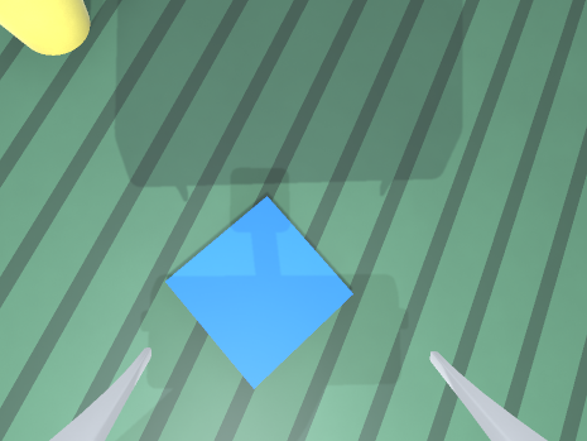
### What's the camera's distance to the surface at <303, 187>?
24.4 centimeters.

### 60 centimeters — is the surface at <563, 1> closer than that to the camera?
Yes.

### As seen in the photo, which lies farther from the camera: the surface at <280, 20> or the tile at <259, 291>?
The surface at <280, 20>.

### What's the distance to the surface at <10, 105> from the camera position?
22.2 centimeters.

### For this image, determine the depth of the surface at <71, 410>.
19.9 centimeters.

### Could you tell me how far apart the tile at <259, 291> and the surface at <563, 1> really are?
35.0 centimeters.

